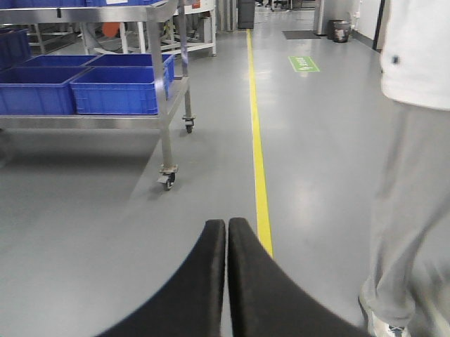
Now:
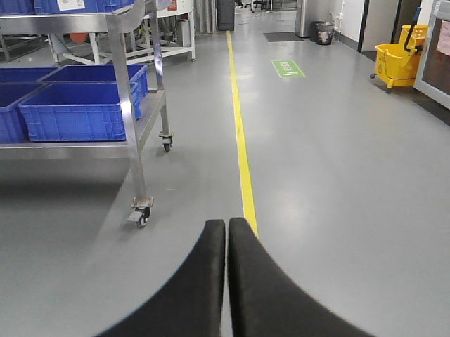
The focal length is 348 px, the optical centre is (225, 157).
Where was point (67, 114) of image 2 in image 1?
[110, 91]
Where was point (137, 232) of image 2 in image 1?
[164, 194]
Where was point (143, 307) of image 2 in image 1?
on the gripper
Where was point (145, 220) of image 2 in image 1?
[171, 183]
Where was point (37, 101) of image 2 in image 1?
[84, 80]
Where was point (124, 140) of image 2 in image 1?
[156, 114]
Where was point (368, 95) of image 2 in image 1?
[378, 89]
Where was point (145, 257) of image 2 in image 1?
[170, 211]
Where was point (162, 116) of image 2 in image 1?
[186, 100]
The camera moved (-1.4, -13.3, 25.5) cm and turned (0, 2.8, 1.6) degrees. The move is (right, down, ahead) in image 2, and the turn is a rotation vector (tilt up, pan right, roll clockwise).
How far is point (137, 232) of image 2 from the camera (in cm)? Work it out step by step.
In image 1: (164, 194)
Lens distortion: small
Corrected for the turn = (164, 194) rotated by (0, -2.8, -1.6) degrees = (147, 196)
Parallax in y = 196 - 232 = -36 px
Pixels from centre = 196 - 157 = 39 px
Depth = (focal length * move down - pixels from centre * move ahead) / parallax = (348 * (-13.3) - 39 * 25.5) / (-36) = (-4628.4 - 994.5) / (-36) = -5622.9 / (-36) = 156.2 cm
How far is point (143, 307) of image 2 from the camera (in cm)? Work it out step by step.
In image 1: it moves with the camera, so can't triangulate
Depth by eye ≈ 6.8 cm
